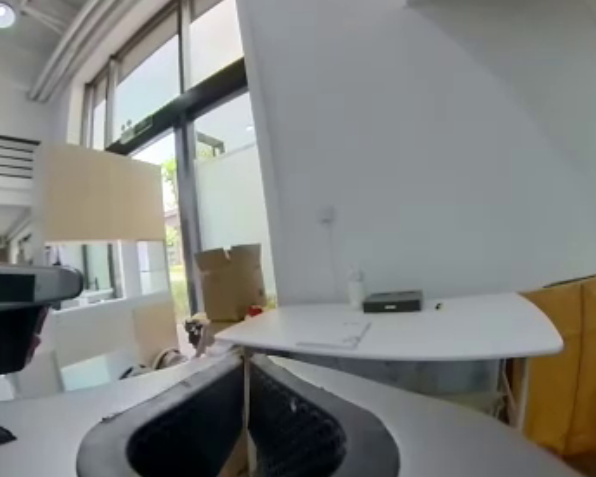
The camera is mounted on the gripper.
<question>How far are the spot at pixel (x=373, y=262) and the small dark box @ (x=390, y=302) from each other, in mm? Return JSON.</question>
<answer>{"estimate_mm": 355}</answer>
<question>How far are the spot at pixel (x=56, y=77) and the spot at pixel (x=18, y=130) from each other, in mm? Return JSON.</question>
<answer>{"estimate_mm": 1248}</answer>
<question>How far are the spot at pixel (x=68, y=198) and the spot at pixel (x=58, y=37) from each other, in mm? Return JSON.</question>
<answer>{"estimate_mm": 4622}</answer>
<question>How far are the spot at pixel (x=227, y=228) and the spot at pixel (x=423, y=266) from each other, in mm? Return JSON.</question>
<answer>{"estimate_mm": 1500}</answer>
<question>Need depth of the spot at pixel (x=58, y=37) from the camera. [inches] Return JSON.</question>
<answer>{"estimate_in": 106.1}</answer>
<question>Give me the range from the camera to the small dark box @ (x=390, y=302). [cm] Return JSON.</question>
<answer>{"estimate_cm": 105.3}</answer>
